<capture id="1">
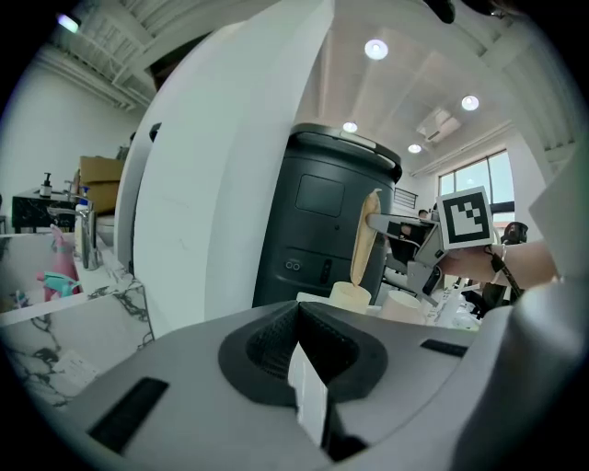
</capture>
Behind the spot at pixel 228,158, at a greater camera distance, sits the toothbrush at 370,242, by 86 millimetres.
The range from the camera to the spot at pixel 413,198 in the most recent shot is 5404 millimetres.
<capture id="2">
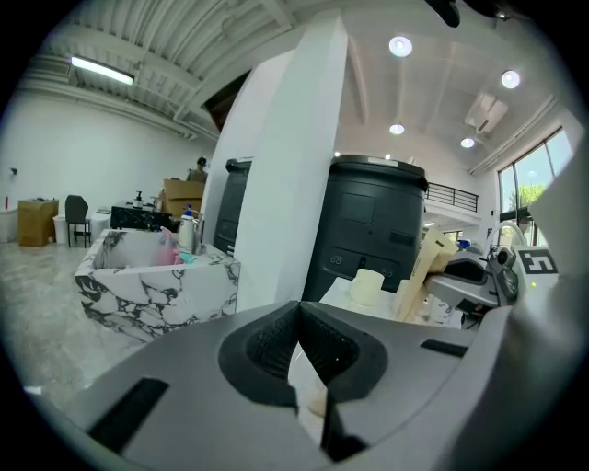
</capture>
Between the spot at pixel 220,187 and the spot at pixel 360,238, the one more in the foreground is the spot at pixel 360,238.
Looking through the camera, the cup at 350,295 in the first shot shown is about 261 millimetres away.
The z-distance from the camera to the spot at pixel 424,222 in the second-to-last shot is 149 millimetres.
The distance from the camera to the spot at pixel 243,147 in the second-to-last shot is 191 millimetres.
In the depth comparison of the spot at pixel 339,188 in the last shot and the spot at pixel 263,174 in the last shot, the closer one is the spot at pixel 263,174 in the last shot.
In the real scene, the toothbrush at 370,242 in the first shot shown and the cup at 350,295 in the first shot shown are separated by 117 millimetres, point to point.
